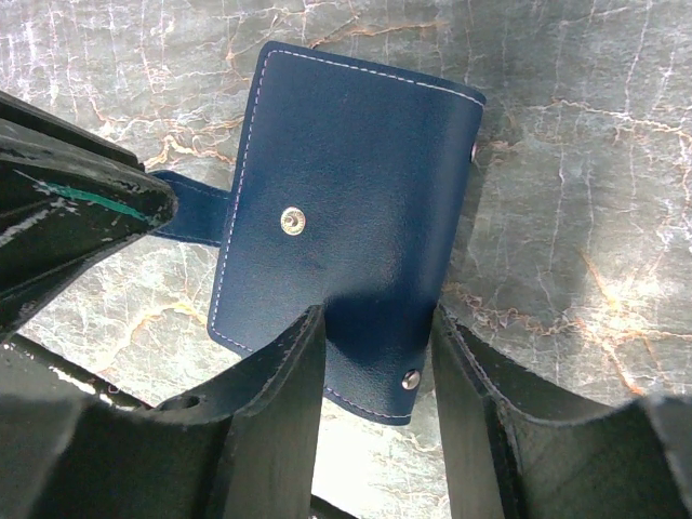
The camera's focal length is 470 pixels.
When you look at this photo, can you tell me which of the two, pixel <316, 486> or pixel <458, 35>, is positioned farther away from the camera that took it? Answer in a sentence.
Depth comparison of pixel <316, 486> and pixel <458, 35>: the farther is pixel <316, 486>.

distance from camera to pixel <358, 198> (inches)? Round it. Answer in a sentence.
Pixel <358, 198> is at a depth of 6 inches.

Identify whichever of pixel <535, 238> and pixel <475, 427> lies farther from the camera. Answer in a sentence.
Of pixel <535, 238> and pixel <475, 427>, the camera is farther from pixel <535, 238>.

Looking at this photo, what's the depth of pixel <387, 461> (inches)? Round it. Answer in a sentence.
The z-distance from the camera to pixel <387, 461> is 7 inches.

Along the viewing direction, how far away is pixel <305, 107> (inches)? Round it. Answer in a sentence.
The range from the camera to pixel <305, 107> is 6 inches.

